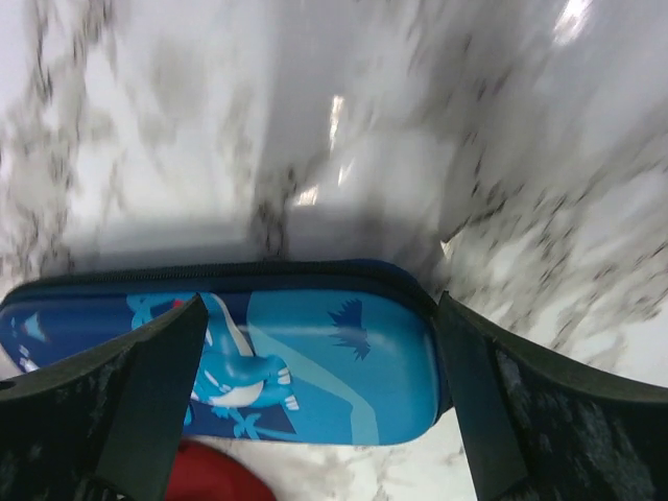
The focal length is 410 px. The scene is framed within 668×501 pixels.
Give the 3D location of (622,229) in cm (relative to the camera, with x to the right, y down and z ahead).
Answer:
(10.2, -0.8, 14.5)

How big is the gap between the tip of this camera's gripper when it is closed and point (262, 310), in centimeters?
2.2

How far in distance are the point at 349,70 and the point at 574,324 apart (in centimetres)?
14.0

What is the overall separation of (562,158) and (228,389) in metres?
0.152

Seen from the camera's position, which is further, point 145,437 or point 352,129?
point 352,129

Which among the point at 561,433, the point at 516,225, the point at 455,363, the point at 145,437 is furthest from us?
the point at 516,225

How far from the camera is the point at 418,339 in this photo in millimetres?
149

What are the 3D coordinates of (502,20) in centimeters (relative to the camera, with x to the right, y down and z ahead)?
(4.7, -6.6, 11.4)

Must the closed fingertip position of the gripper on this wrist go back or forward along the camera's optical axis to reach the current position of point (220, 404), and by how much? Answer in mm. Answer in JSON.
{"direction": "forward", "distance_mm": 28}

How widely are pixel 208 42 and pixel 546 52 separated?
105 mm

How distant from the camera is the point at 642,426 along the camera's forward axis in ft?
0.162

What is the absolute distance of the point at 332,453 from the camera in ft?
0.922

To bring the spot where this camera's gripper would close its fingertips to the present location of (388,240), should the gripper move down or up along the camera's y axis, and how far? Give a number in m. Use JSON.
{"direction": "up", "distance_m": 0.025}

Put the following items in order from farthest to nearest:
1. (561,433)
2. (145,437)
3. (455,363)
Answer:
(455,363)
(145,437)
(561,433)

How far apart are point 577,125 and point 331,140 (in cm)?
8.0

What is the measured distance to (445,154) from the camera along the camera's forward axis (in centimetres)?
14.1

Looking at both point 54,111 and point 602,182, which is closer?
point 602,182

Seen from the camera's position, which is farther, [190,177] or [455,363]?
[190,177]

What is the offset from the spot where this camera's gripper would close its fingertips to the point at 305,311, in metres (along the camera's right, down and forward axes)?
(-0.005, 0.002, 0.000)

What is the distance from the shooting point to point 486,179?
0.143 metres

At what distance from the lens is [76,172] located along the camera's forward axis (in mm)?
178

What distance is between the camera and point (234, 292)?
158 mm

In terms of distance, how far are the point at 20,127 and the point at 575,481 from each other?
21.9 centimetres

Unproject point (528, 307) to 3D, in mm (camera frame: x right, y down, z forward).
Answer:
(82, 23, 174)

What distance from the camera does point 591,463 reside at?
6.1cm

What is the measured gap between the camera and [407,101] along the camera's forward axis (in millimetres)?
133

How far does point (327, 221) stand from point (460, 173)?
2.16 inches
